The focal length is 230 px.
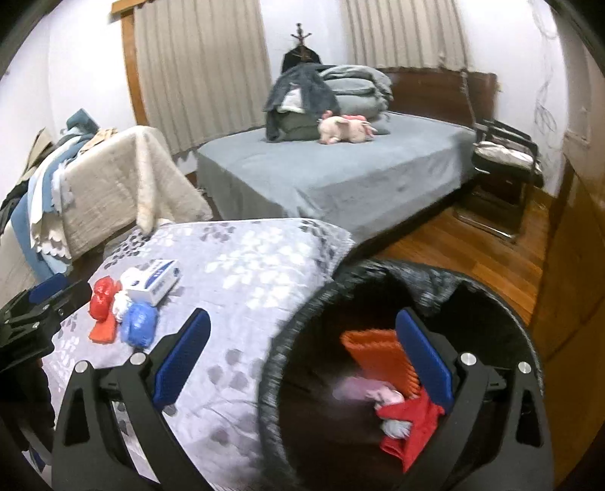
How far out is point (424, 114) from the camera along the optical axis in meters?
1.844

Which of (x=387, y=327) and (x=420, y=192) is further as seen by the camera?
(x=420, y=192)

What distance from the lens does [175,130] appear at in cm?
198.7

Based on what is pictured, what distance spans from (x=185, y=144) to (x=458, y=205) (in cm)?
262.4

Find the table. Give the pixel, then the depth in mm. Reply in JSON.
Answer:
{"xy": [265, 272], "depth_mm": 360}

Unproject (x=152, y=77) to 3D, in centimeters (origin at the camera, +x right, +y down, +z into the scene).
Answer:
(-153.4, -172.3, 151.4)

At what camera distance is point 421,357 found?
0.079m

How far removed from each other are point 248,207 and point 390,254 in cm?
70.7

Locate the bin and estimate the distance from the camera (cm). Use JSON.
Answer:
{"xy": [303, 321], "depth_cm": 24.3}

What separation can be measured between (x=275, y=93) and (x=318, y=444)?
159.2 centimetres

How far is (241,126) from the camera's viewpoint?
238.4 centimetres

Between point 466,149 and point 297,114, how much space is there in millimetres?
1169

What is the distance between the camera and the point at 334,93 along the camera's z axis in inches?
47.19

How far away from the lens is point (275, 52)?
6.862 ft

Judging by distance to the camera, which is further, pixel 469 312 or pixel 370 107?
pixel 370 107

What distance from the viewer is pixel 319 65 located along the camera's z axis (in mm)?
1212

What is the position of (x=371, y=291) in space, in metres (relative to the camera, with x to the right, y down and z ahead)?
(0.088, 0.059, 0.286)

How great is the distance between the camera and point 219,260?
0.409m

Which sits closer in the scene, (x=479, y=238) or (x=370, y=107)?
(x=479, y=238)
